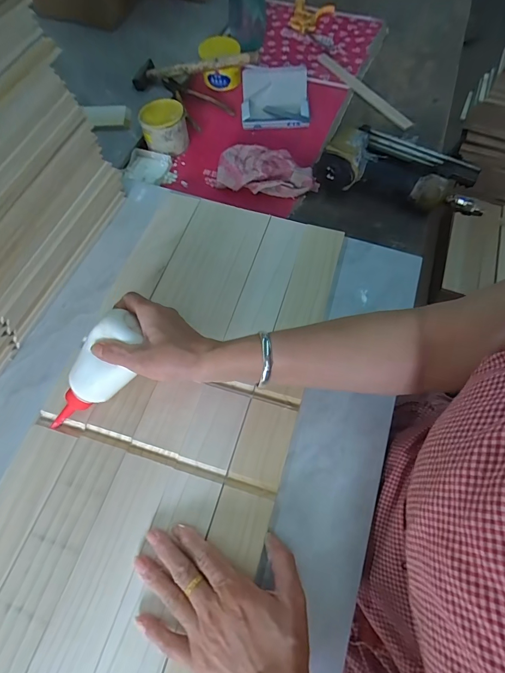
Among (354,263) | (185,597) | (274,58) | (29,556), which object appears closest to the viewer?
(185,597)

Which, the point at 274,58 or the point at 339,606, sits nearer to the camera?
the point at 339,606

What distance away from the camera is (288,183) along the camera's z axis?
0.580 metres

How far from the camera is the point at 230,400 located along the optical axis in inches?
16.56

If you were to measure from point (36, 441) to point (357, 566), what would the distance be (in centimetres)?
37.4

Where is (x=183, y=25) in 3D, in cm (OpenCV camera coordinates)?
(-16.0, -72.1, 83.2)

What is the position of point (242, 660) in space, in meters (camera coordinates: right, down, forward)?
(-0.008, 0.262, 0.286)

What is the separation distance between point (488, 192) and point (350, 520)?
2.908 ft

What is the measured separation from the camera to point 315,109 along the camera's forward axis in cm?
70.7

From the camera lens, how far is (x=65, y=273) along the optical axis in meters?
0.508

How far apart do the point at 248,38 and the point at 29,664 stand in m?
1.203

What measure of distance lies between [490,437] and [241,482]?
264mm

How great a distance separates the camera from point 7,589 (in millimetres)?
345

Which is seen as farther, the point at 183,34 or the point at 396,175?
the point at 183,34

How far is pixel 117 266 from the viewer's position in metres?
0.517

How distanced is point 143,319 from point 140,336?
17 millimetres

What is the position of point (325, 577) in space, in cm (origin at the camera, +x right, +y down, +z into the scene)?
(7.2, 23.9, 34.9)

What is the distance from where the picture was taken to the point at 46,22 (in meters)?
0.840

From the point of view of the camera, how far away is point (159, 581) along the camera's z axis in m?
0.334

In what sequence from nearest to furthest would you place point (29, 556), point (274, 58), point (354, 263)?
1. point (29, 556)
2. point (354, 263)
3. point (274, 58)

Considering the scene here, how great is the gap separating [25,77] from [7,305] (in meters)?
0.252

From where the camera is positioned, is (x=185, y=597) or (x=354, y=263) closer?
(x=185, y=597)

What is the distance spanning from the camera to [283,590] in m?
0.314
